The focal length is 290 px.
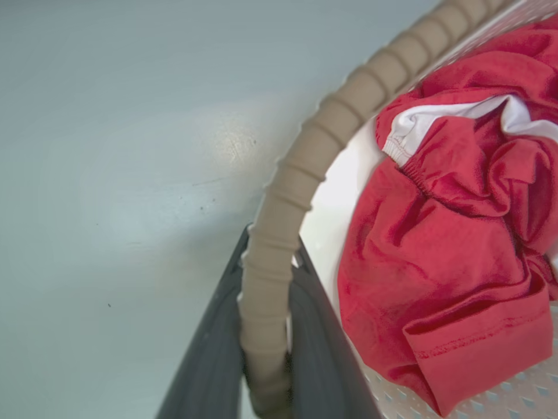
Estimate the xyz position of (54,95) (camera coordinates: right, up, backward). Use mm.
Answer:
(-150, 76, -182)

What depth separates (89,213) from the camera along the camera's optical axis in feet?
0.610

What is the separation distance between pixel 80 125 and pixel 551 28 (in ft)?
0.975

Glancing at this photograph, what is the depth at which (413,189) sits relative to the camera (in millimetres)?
179

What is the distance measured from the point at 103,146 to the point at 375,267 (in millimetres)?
194

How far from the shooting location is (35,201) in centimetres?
17.9

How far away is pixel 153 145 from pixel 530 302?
25.3cm

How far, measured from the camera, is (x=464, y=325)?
0.506 feet

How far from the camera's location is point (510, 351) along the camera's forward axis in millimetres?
161

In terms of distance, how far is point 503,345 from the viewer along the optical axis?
0.521 feet

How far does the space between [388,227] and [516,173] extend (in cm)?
7.2

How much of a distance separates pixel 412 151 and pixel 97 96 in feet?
0.681

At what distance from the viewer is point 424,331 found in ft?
0.513

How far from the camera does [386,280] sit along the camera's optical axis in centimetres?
17.1

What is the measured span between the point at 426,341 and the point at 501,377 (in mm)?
60

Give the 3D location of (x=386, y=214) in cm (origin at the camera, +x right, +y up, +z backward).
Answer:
(6.7, -0.3, -17.9)

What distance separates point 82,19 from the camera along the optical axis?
0.605ft

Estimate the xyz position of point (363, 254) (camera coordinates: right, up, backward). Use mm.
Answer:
(54, -29, -182)
